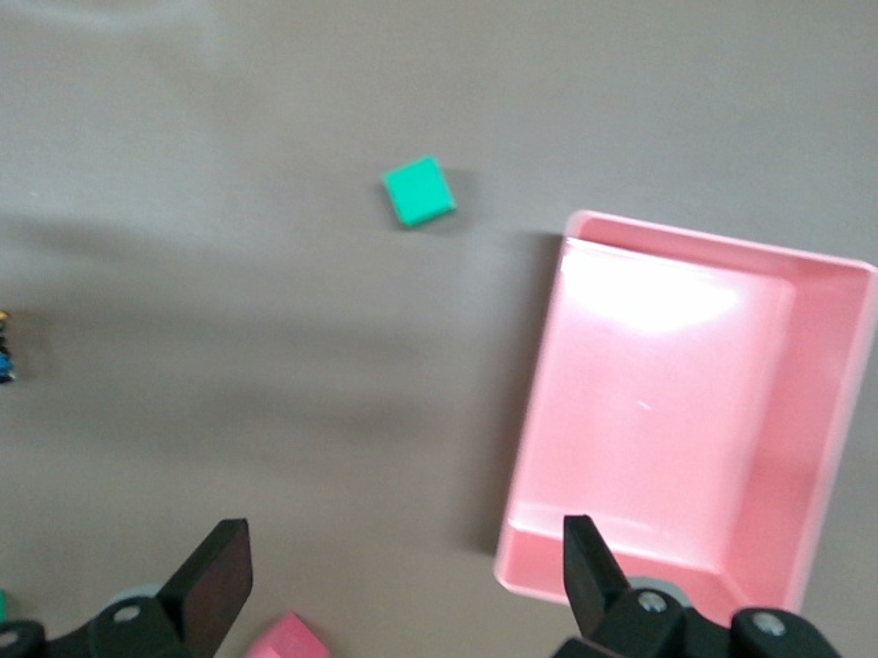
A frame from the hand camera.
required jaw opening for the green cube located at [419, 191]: 5.2 centimetres.
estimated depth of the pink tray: 51.3 centimetres.
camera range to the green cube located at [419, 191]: 47.7 centimetres.
